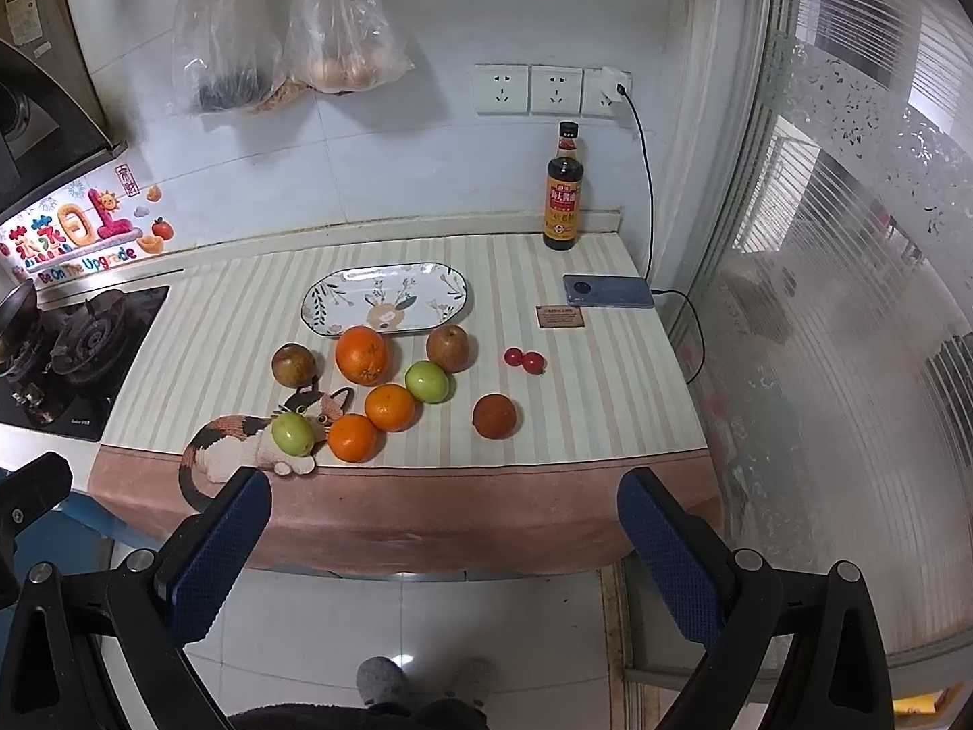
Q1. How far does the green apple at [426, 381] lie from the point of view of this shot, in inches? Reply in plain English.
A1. From the viewpoint of this photo, the green apple at [426, 381] is 21.5 inches away.

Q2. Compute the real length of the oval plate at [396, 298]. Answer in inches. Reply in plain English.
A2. Lengthwise, the oval plate at [396, 298] comes in at around 11.1 inches.

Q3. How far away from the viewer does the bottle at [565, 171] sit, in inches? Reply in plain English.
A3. In this image, the depth of the bottle at [565, 171] is roughly 25.0 inches.

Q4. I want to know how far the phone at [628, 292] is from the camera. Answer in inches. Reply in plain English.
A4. The phone at [628, 292] has a depth from the camera of 26.5 inches.

